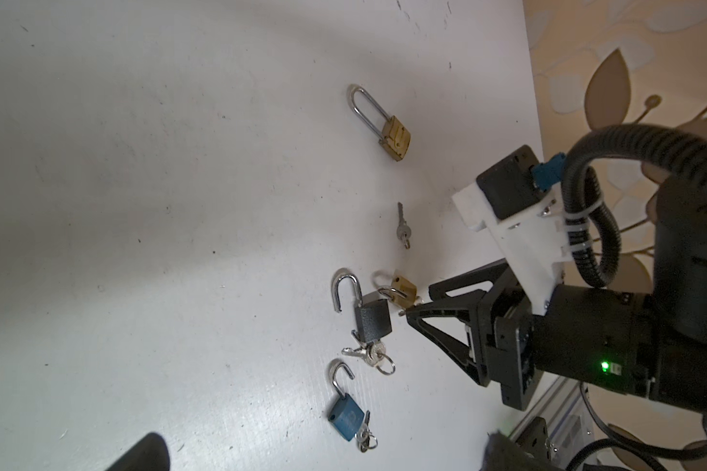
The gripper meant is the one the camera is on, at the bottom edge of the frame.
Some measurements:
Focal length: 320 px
1. Teleop check — nudging the hand 9.4 inches forward, would it still be short of the blue padlock seen at (346, 416)?
No.
2. Where is the key seen at (404, 231) left-right relative to the gripper fingers, and how far (inches)? Round it.
That's 3 inches right.
3. What vertical correction in the tool frame aligns the tool tip with the brass padlock seen at (394, 137) (inches)? Round it.
Around 2 inches up, I think.
4. Is the brass padlock seen at (394, 137) further left than the gripper is?
No.
